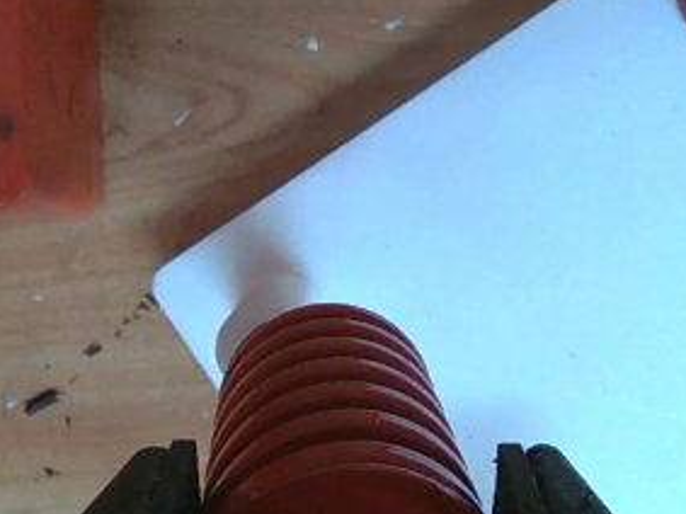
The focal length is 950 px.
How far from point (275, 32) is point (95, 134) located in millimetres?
45

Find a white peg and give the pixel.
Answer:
(241, 323)

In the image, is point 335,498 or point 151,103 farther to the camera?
point 151,103

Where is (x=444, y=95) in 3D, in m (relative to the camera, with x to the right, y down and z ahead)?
(0.021, -0.034, 0.196)

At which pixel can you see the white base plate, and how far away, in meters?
[595,221], 0.199 meters

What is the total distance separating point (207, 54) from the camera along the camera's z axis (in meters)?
0.209

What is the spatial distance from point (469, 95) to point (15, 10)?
0.092 metres

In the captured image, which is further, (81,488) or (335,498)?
(81,488)

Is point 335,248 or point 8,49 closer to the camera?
point 8,49

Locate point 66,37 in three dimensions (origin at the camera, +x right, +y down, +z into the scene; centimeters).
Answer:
(-5.3, -4.2, 17.8)

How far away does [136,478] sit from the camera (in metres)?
0.084

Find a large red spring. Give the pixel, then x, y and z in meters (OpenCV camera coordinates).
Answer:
[328, 415], at (-0.001, 0.016, 0.097)

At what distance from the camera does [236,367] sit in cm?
12.0

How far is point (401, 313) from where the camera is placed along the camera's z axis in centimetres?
19.9

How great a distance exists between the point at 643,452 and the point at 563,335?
0.030m

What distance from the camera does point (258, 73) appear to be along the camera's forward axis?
0.687 ft

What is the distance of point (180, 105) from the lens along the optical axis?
0.687 ft

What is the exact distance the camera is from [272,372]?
0.112 m

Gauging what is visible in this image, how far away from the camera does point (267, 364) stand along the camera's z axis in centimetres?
11.4
